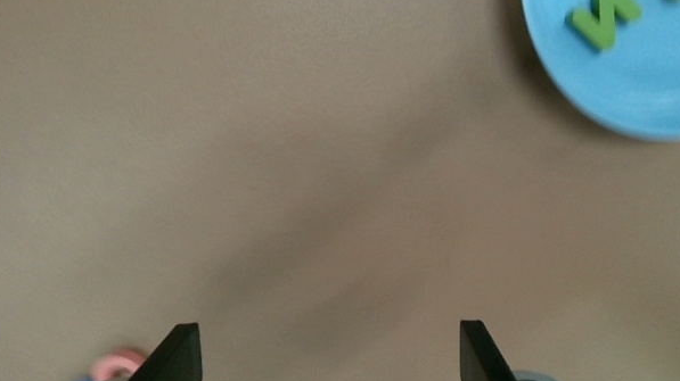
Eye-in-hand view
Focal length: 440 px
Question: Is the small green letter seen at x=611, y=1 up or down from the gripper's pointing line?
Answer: It's up.

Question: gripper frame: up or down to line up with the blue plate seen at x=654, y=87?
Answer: Move the gripper up.

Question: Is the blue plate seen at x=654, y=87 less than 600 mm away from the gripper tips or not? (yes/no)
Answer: Yes.

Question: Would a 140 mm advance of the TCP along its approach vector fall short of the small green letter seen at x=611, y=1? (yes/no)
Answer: No.

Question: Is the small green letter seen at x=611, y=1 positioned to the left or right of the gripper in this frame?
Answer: Right, judging by the image.

